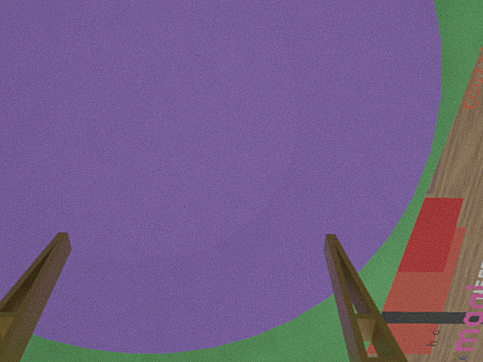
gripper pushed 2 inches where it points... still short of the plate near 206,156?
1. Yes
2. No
1
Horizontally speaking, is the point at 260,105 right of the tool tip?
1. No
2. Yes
2
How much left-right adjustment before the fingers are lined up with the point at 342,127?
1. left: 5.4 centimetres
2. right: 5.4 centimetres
2
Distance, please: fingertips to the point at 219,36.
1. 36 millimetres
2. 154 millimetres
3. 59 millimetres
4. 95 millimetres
4
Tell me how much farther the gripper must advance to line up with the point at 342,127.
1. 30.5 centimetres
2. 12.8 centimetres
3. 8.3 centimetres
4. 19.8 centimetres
3
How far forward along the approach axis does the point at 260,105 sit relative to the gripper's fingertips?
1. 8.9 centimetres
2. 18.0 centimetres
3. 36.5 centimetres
1
